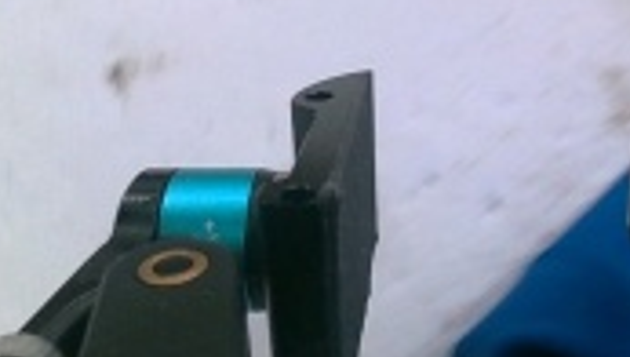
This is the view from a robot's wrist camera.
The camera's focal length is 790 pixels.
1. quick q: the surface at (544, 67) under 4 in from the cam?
no
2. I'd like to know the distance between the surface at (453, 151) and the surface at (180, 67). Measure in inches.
about 2.6 in
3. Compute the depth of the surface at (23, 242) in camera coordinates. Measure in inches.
about 6.3 in
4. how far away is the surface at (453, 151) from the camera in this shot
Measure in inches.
about 6.6 in
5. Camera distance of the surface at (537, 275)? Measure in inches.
about 5.7 in
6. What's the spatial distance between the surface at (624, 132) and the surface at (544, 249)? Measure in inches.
about 1.5 in
